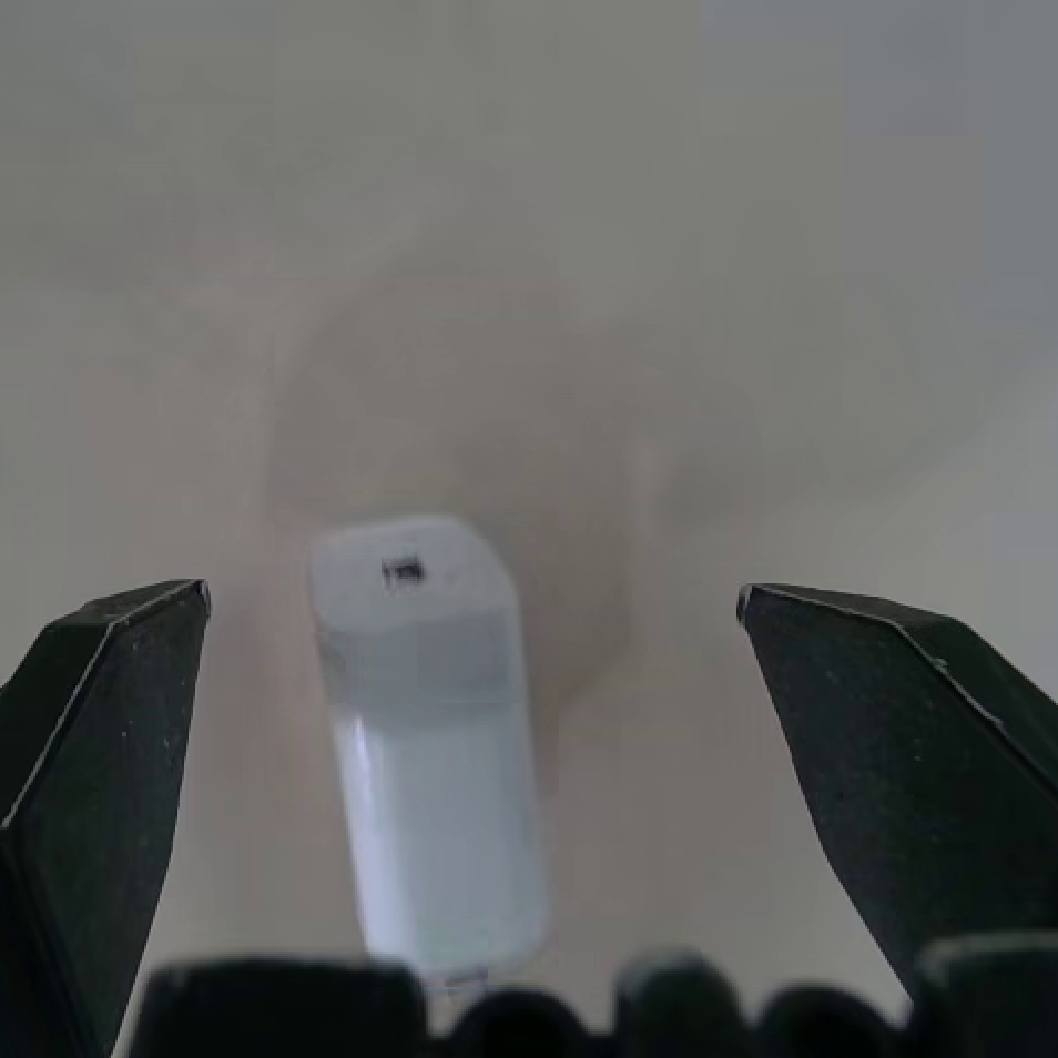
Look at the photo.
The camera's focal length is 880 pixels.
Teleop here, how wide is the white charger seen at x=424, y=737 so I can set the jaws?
1.0in
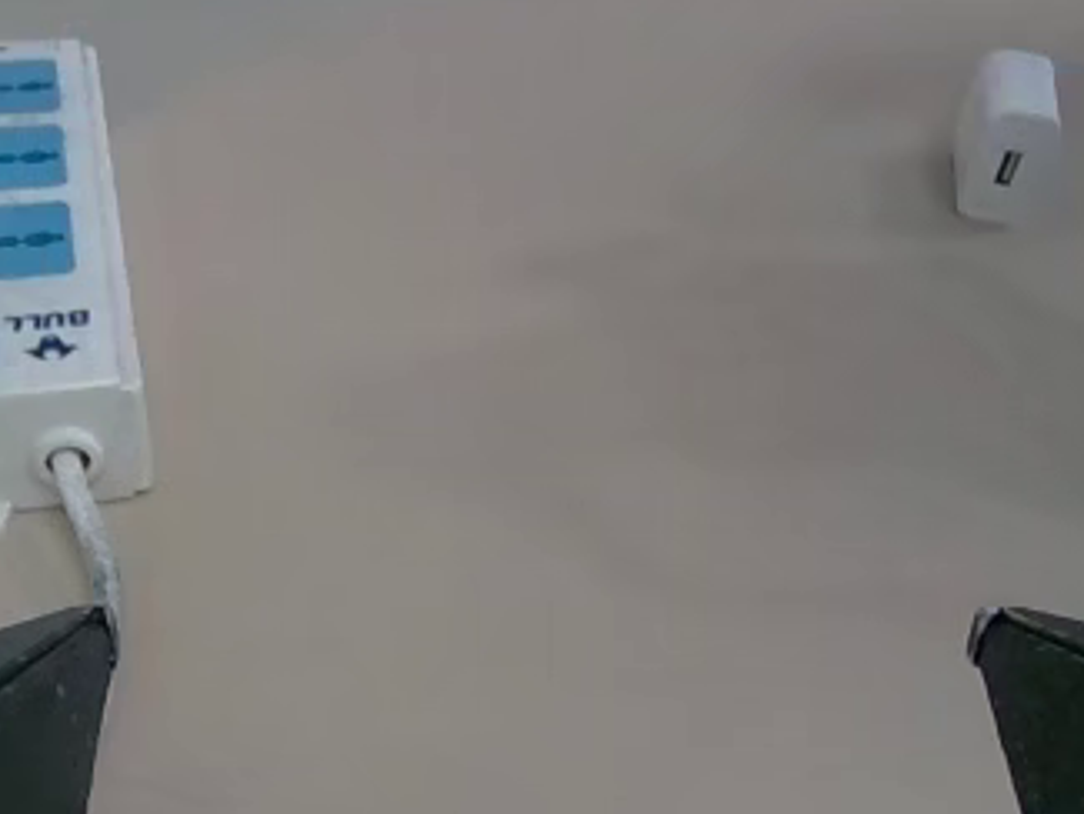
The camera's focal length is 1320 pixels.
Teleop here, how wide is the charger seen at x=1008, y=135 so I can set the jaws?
1.2in
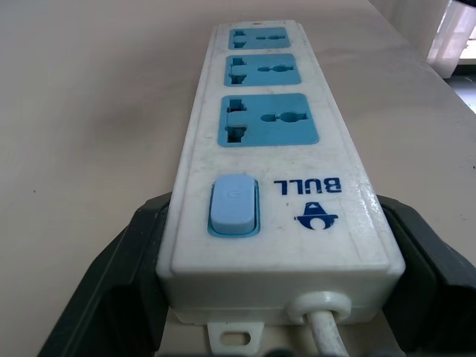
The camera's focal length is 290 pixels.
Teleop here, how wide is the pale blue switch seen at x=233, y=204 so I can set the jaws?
0.4in
